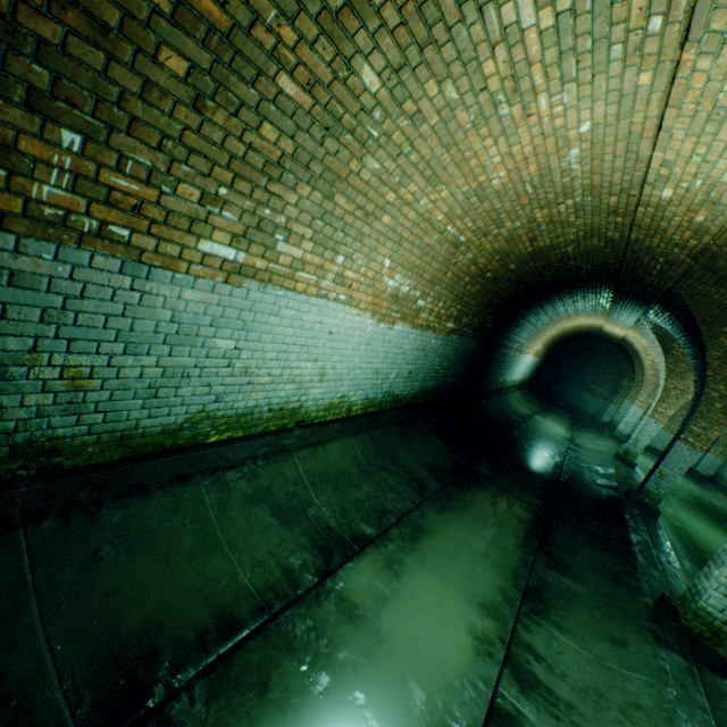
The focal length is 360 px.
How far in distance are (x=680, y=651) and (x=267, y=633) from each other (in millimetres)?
4697

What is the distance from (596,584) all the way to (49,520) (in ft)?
21.0

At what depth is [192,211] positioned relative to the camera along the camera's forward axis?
2307 millimetres

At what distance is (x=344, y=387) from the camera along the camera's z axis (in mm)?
5020

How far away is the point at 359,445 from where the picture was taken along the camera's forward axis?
553 centimetres

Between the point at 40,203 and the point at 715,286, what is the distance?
7.69 m

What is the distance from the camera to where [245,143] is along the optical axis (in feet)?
7.46

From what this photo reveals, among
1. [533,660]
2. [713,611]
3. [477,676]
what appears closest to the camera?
[477,676]

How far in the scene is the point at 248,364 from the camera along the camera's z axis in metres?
3.39

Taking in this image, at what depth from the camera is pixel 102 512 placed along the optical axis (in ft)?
8.76

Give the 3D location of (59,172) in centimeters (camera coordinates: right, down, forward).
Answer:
(-147, -92, 175)

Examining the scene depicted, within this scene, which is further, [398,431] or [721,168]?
[398,431]

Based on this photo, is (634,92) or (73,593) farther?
(634,92)

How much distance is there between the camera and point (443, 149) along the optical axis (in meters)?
3.18

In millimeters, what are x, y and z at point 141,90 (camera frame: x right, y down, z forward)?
(-1089, -1339, 1782)

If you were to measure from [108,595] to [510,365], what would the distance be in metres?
13.9

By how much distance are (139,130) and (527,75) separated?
2.59 m

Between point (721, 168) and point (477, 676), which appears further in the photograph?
point (477, 676)

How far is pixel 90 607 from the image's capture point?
232 centimetres

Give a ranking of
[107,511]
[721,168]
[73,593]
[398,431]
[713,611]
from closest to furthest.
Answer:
[73,593] → [107,511] → [721,168] → [713,611] → [398,431]

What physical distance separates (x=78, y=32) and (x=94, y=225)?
0.82 metres

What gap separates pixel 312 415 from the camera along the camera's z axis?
15.6ft

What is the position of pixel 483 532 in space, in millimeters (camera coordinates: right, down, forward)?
(1839, 2589, 5578)
